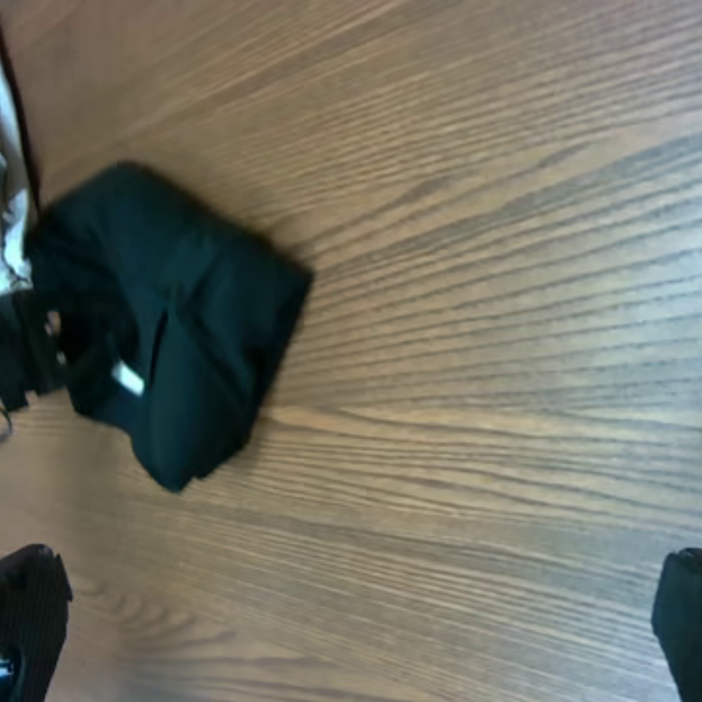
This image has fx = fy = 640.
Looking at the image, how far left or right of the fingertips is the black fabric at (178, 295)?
11.5 cm to the left

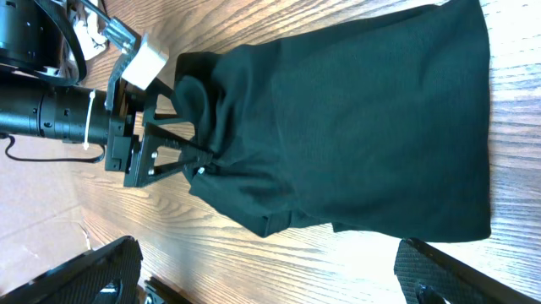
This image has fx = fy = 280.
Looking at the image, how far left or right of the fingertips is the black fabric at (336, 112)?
5.6 cm to the right

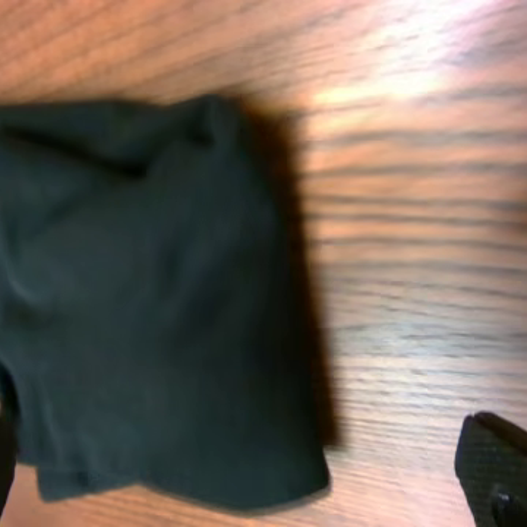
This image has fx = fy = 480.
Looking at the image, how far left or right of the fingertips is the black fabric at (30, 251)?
7.6 cm to the left

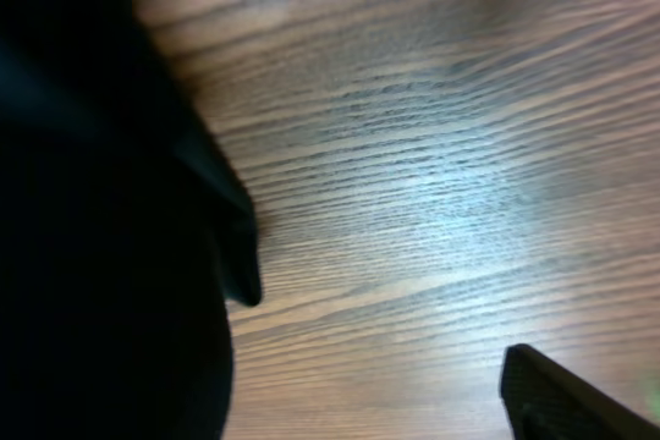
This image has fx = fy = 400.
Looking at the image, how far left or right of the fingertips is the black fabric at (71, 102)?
10.0 cm to the left

